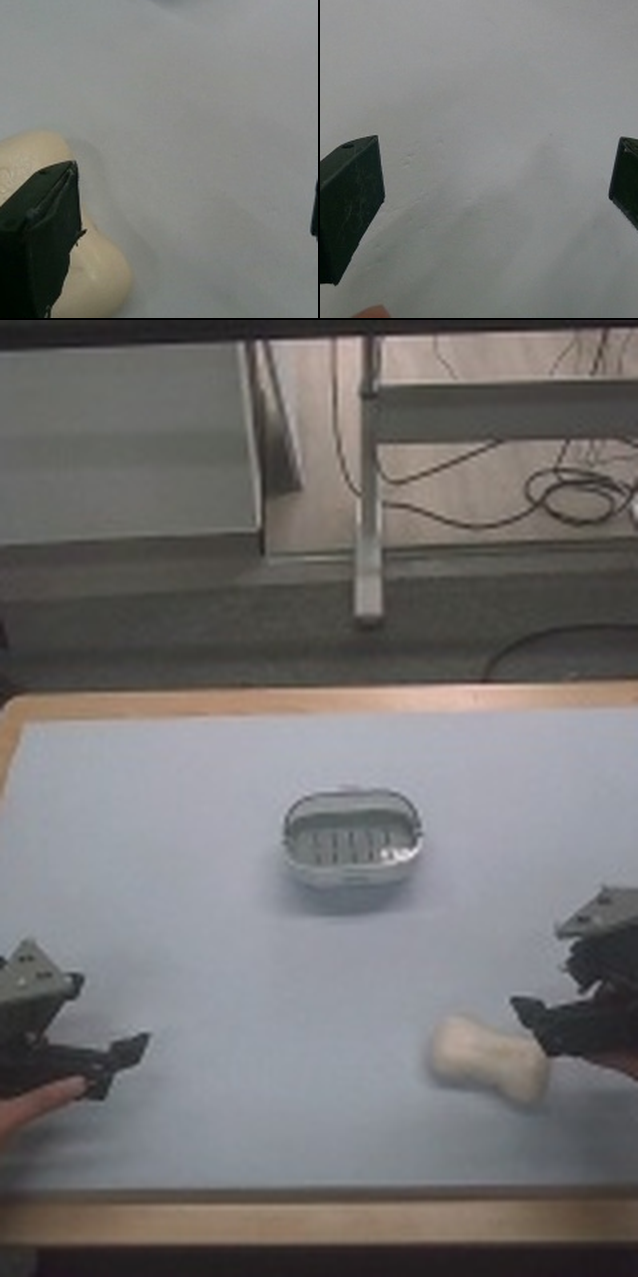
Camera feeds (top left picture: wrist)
Estimate depth: the soap located at (89, 272).
A: 0.135 metres B: 0.074 metres
A
Looking at this photo, what's the depth of point (50, 186)?
A: 0.135 metres B: 0.082 metres
B
Give the depth of point (223, 313) relative to the camera.
A: 0.251 metres B: 0.161 metres C: 0.616 metres D: 0.394 metres
B
How far does point (126, 58) lie from the point of view of this shot?
A: 0.213 metres B: 0.361 metres
A
